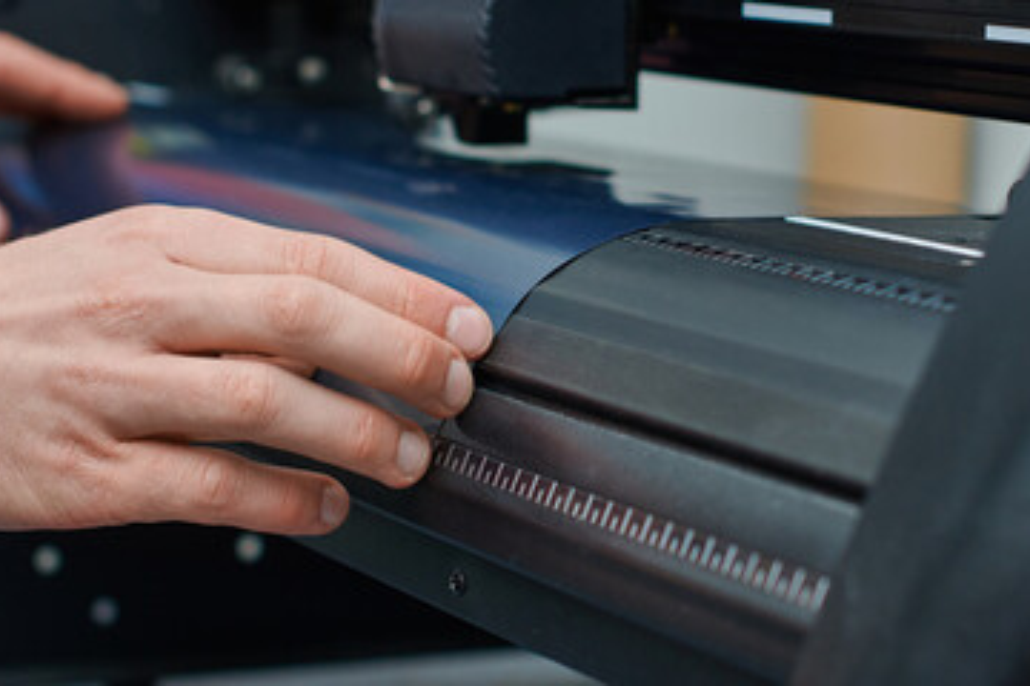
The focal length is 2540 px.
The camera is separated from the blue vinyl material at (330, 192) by 903 millimeters.
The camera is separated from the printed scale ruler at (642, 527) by 671 millimeters.
